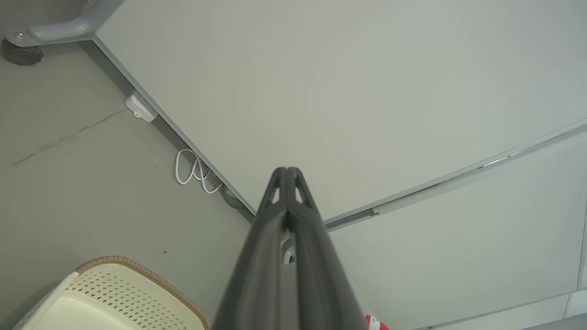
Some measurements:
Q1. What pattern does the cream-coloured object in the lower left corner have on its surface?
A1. It has rows of small holes.

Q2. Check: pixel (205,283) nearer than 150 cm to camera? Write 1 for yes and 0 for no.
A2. 1

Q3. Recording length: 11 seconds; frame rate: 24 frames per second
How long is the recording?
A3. The recording is 11 seconds long.

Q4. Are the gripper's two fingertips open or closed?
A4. Closed

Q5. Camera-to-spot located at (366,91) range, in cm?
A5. 64.9 cm.

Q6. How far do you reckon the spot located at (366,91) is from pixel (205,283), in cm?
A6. 73.6 cm.

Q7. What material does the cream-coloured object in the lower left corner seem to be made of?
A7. Plastic

